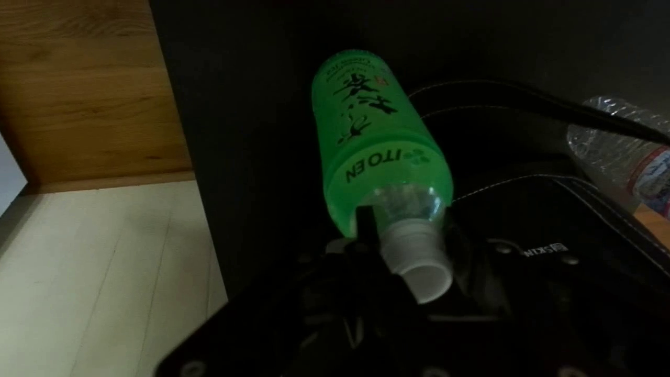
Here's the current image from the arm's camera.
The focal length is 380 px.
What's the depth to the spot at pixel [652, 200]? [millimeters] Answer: ~317 millimeters.
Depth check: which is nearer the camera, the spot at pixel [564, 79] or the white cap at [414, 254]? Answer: The white cap at [414, 254].
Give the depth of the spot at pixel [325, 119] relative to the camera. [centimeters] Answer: ~23.1 centimeters.
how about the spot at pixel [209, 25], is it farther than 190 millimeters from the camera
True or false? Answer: True.
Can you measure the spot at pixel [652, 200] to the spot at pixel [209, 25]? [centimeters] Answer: ~38.0 centimeters.
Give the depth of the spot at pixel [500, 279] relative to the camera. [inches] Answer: ~4.0 inches.
